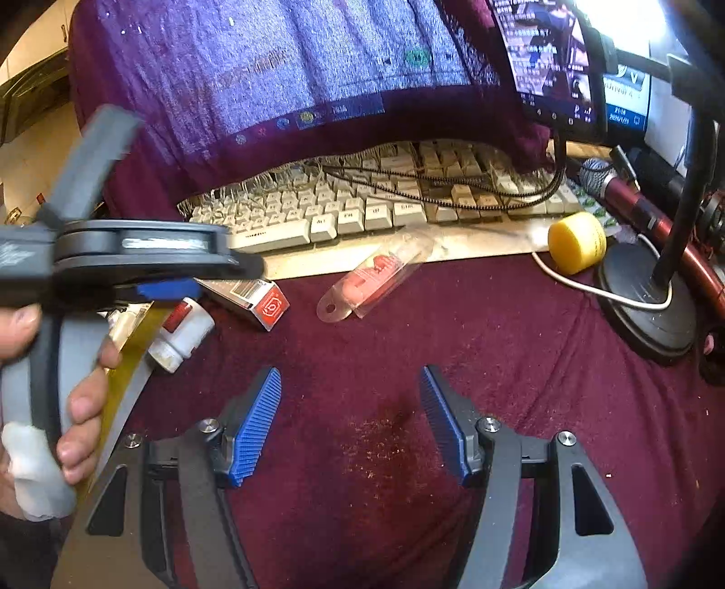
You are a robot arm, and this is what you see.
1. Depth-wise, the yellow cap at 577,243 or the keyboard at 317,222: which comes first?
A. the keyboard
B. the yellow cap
B. the yellow cap
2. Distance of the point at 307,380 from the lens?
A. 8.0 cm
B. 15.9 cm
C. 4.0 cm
B. 15.9 cm
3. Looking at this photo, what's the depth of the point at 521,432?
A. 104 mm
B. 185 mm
A. 104 mm
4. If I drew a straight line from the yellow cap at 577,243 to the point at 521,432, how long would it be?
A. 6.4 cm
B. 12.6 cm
B. 12.6 cm
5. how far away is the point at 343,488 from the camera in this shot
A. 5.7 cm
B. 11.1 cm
B. 11.1 cm
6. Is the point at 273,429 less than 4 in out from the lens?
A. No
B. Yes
A. No
